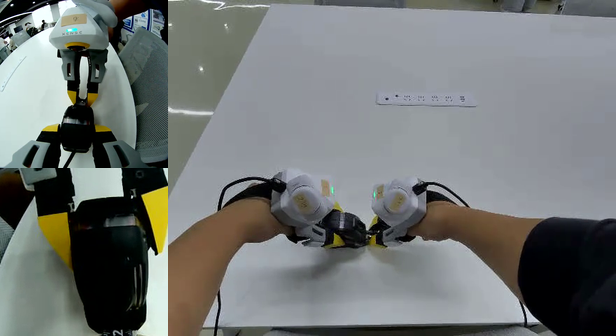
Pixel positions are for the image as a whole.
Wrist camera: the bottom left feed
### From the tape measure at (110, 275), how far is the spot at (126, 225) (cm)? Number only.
2.8

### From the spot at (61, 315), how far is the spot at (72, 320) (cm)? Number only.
1.2

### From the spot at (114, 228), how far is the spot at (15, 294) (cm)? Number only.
14.0

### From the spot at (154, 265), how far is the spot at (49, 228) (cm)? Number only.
11.3

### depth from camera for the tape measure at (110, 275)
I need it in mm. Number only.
84

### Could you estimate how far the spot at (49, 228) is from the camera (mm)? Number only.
104

